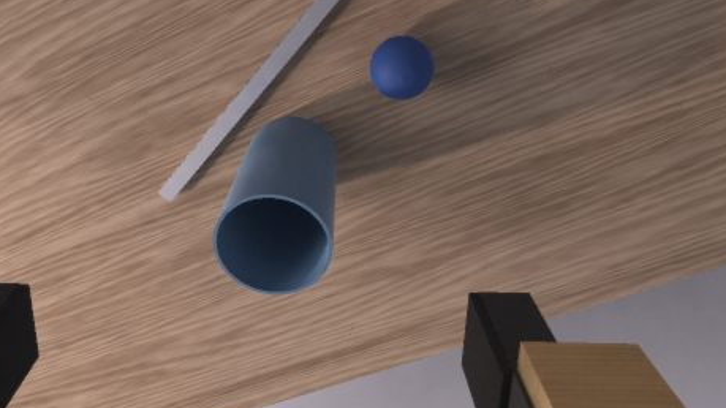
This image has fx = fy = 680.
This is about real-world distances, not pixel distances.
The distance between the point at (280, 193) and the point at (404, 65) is 11cm.
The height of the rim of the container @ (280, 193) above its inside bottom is 11cm.
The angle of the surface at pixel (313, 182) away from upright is 1°.
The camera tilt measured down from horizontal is 59°.
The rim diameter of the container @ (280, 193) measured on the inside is 6cm.
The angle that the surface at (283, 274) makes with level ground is 89°.
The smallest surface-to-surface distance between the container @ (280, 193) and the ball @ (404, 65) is 5cm.
